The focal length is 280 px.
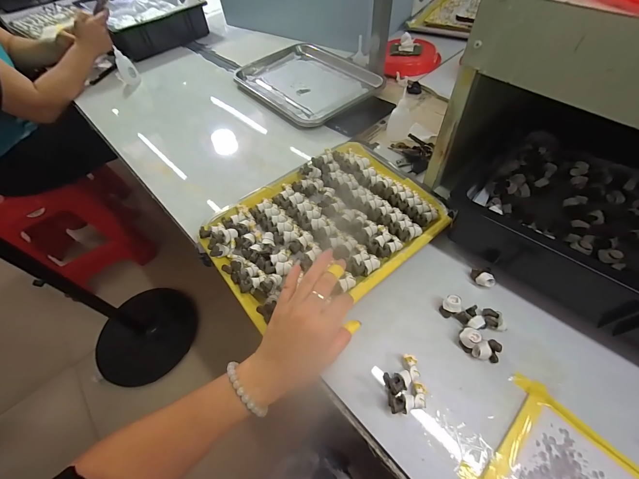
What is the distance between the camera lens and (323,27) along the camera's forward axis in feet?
3.59

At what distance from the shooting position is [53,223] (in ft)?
4.57

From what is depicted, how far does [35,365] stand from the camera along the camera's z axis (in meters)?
1.24

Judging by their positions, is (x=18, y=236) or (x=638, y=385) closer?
(x=638, y=385)

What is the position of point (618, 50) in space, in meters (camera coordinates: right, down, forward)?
(0.246, -0.155, 0.232)

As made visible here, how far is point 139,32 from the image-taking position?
2.950 feet

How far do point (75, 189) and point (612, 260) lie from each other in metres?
1.67

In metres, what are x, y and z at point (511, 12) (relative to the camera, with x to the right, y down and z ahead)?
(0.183, -0.216, 0.269)

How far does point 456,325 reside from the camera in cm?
36.7

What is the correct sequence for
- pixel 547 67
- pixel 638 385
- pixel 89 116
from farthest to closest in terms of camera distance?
pixel 89 116
pixel 638 385
pixel 547 67

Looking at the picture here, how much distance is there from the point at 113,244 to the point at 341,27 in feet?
4.49

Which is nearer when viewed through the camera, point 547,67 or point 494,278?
point 547,67

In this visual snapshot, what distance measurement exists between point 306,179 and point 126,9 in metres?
1.19

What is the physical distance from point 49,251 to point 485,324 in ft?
6.19

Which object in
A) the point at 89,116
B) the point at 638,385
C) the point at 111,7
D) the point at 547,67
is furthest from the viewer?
the point at 111,7

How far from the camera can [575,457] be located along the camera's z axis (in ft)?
0.94

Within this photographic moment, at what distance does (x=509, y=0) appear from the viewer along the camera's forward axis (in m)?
0.27

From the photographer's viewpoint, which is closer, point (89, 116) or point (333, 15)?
point (89, 116)

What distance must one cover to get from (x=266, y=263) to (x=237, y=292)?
55 mm

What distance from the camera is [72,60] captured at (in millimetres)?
783

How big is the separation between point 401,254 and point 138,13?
135.6 centimetres

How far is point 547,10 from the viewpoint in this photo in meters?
0.25

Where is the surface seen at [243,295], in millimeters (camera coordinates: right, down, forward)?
(-104, 77, 386)
